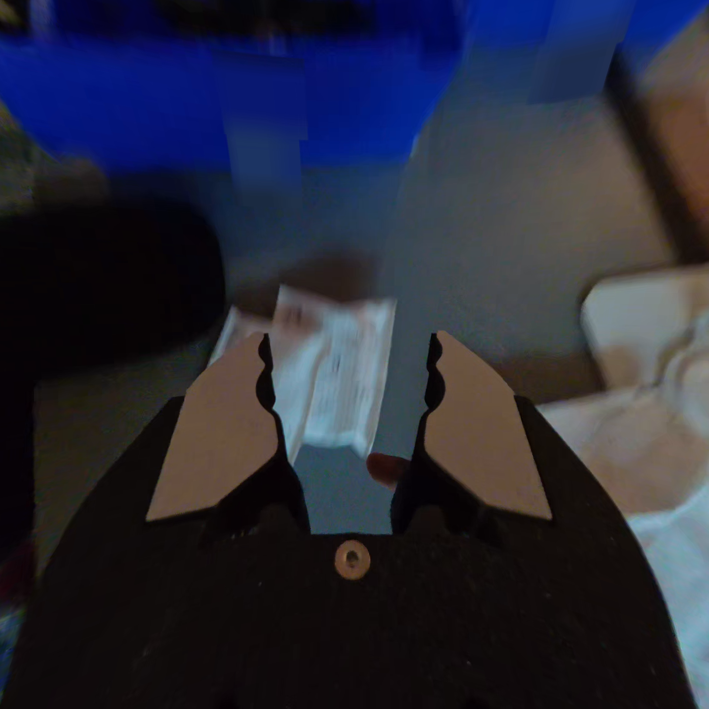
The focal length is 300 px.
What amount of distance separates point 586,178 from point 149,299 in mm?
415

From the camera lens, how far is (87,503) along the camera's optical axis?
61 mm

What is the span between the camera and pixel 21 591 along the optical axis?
0.189m

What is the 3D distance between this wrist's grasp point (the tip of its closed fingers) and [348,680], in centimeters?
11.7

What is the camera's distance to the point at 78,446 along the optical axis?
205 millimetres

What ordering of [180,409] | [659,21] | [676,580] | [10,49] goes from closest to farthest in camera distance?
[180,409]
[10,49]
[676,580]
[659,21]

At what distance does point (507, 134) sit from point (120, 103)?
1.081 ft

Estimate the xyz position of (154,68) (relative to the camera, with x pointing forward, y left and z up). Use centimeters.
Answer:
(17.0, 11.4, 16.4)

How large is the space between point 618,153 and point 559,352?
0.237 metres

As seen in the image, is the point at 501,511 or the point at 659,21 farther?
the point at 659,21

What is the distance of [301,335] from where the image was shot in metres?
0.214

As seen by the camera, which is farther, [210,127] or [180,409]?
[210,127]

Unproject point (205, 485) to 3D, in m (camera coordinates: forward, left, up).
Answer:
(0.064, 0.032, -0.028)

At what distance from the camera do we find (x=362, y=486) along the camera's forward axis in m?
0.218

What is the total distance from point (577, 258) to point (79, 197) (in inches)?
17.10

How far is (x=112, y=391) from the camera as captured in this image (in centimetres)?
21.4

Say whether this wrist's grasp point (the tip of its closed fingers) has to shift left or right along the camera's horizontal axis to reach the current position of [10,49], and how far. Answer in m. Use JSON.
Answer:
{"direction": "left", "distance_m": 0.176}

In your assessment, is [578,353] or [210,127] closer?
[210,127]

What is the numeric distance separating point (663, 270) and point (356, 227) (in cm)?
29.6

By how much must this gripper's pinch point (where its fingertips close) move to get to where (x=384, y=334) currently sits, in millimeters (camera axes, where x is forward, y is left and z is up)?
(75, -23, 5)

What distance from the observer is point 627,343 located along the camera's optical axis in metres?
0.260

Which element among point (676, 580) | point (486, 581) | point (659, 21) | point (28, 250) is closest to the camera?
point (486, 581)

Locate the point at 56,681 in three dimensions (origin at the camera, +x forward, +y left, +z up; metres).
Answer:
(0.040, 0.040, -0.044)

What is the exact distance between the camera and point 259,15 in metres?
0.276

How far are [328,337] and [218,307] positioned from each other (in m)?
0.089

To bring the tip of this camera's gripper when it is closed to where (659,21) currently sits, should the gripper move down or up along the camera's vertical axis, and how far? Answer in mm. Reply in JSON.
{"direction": "up", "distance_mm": 360}

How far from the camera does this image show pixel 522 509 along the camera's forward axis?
6.1cm
